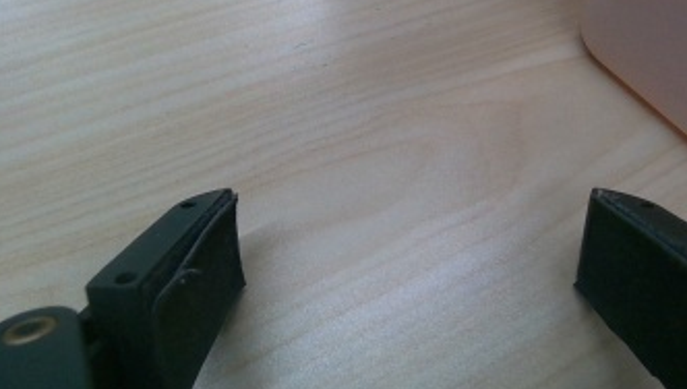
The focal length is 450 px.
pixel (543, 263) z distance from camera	4.1in
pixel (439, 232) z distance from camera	4.3in
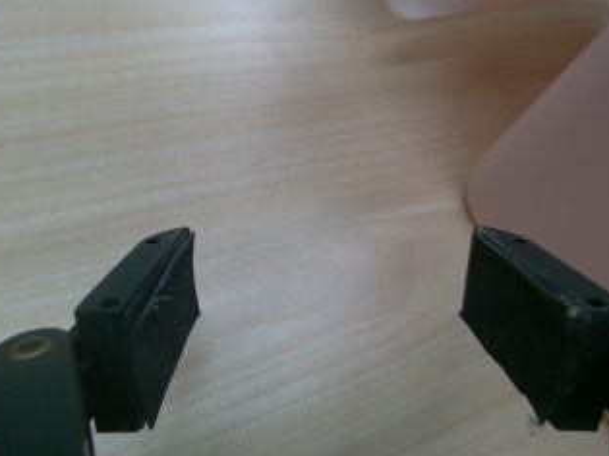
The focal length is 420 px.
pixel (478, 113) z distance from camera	8.0in
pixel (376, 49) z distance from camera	8.1in
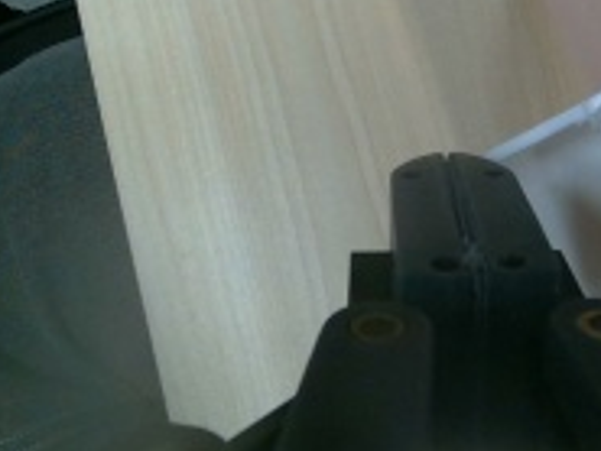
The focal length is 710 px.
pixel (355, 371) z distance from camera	2.7in
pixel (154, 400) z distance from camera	13.9in
